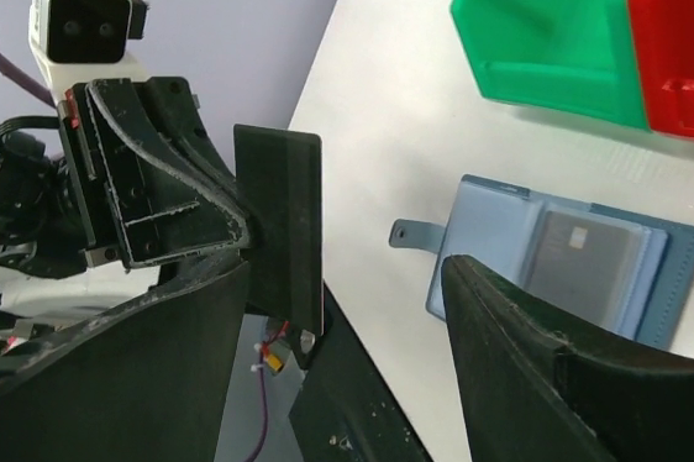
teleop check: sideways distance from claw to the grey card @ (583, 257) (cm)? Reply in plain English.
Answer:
In the left-right direction, the grey card @ (583, 257) is displaced from the claw by 12.4 cm to the right.
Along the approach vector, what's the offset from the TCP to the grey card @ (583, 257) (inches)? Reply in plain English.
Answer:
Looking down the gripper's axis, the fingertips are behind the grey card @ (583, 257) by 2.3 in.
